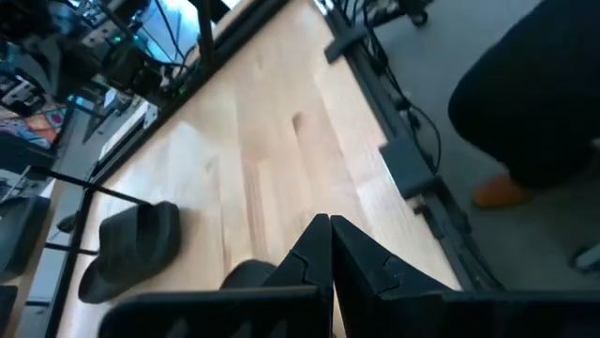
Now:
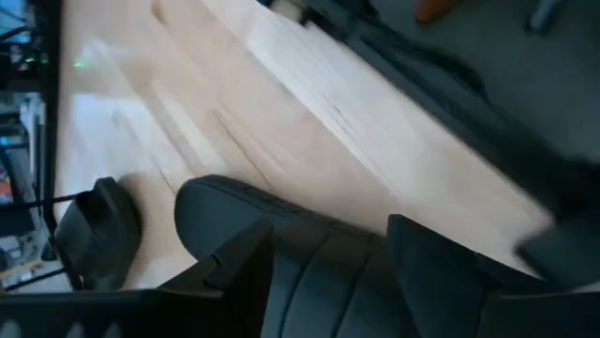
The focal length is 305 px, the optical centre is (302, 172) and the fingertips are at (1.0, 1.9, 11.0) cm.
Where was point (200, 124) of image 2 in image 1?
[283, 222]
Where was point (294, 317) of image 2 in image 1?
out of view
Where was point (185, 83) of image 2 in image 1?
[288, 181]
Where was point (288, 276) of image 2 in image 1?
out of view
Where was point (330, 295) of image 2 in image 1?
out of view
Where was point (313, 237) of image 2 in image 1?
out of view
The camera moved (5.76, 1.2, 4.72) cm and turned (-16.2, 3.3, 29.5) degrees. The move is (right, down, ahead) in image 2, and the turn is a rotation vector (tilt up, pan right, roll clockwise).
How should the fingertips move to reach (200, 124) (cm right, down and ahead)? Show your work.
Match in image 1: (283, 222)
Lens distortion: small
Without the rotation = (283, 222) rotated by (16.2, -3.3, -29.5) degrees = (271, 146)
Disparity in x = 271 − 200 = 71 px
Pixels from centre = 271 − 302 = -31 px
Depth = (focal length × move right − pixels from centre × move ahead) ÷ disparity = (305 × 5.76 − (-31) × 4.72) ÷ 71 = (1756.8 − (-146.32)) ÷ 71 = 1903.12 ÷ 71 = 26.8 cm
Right of the camera = (x − centre x) × depth ÷ focal length = (200 − 302) × 26.8 ÷ 305 = -9.0 cm
Down from the camera = (y − centre y) × depth ÷ focal length = (124 − 172) × 26.8 ÷ 305 = -4.2 cm
Offset = (right, down, depth) − fingertips = (-9.0, -4.2, 26.8) − (1.0, 1.9, 11.0) = (-10.0, -6.1, 15.8) cm
Between the fingers? no
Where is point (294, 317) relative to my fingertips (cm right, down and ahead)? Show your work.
Match in image 1: out of view, so can't triangulate
Depth by eye ≈ 14.9 cm
Right of the camera = (x − centre x) × depth ÷ focal length = (294 − 302) × 14.9 ÷ 305 = -0.4 cm
Down from the camera = (y − centre y) × depth ÷ focal length = (317 − 172) × 14.9 ÷ 305 = 7.1 cm
Offset = (right, down, depth) − fingertips = (-0.4, 7.1, 14.9) − (1.0, 1.9, 11.0) = (-1.4, 5.2, 3.9) cm
Between the fingers? no
